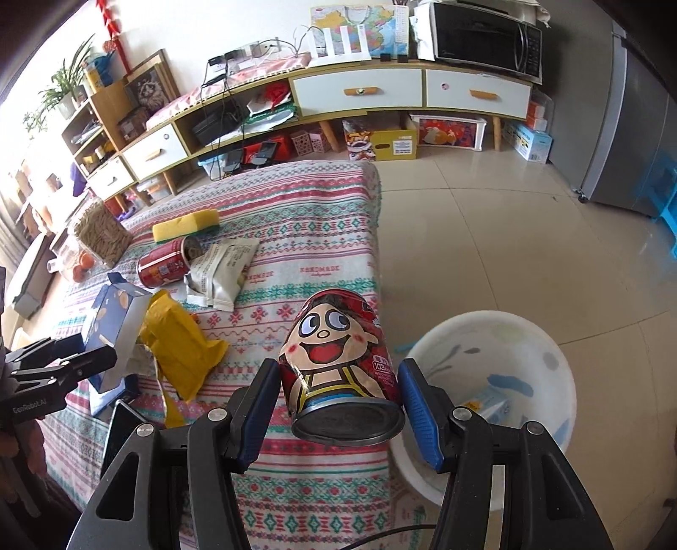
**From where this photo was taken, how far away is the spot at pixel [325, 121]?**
Roughly 86.8 cm

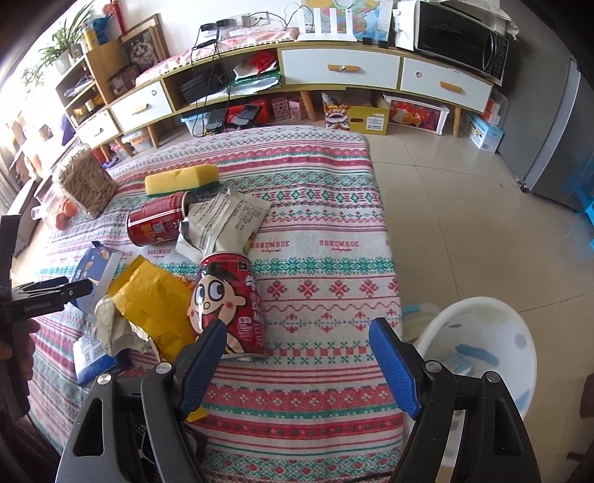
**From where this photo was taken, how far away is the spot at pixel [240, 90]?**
Roughly 73.4 cm

